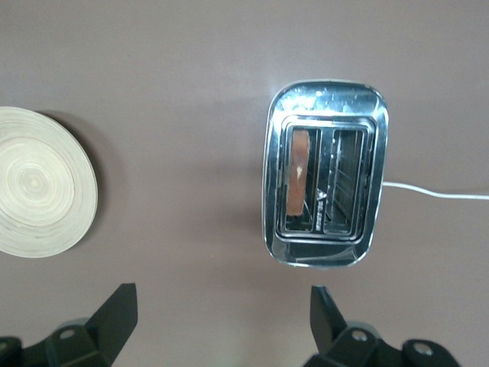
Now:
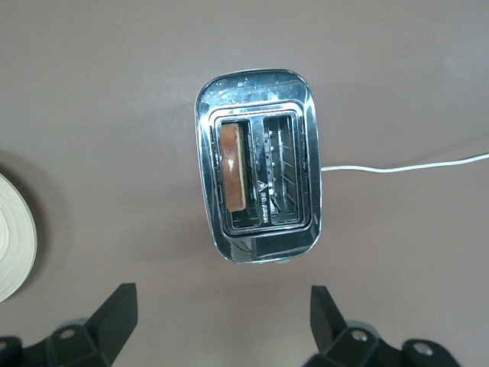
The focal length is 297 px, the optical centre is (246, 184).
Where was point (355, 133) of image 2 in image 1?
[417, 152]
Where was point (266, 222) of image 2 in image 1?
[318, 229]
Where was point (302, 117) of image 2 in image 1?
[373, 134]
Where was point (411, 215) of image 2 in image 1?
[460, 244]
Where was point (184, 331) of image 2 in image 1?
[213, 311]
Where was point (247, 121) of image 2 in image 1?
[318, 130]
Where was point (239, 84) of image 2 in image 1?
[317, 93]
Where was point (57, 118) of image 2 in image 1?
[131, 95]
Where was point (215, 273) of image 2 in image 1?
[251, 264]
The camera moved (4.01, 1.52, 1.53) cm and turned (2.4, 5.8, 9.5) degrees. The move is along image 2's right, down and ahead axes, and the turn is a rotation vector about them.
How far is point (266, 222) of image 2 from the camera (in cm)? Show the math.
In image 1: (318, 229)
Lens distortion: small
Corrected for the turn = (318, 229) rotated by (-2.4, -5.8, -9.5) degrees = (295, 231)
Shift in x = 295 - 266 = 29 px
Pixels from centre = 295 - 246 = 49 px
Depth = (focal length * move right - pixels from centre * move ahead) / shift = (297 * 4.01 - 49 * 1.53) / 29 = (1190.97 - 74.97) / 29 = 1116 / 29 = 38.5 cm
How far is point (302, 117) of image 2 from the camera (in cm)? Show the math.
In image 1: (373, 134)
Lens distortion: small
Corrected for the turn = (373, 134) rotated by (-2.4, -5.8, -9.5) degrees = (330, 131)
Shift in x = 330 - 302 = 28 px
Pixels from centre = 330 - 246 = 84 px
Depth = (focal length * move right - pixels from centre * move ahead) / shift = (297 * 4.01 - 84 * 1.53) / 28 = (1190.97 - 128.52) / 28 = 1062.45 / 28 = 37.9 cm
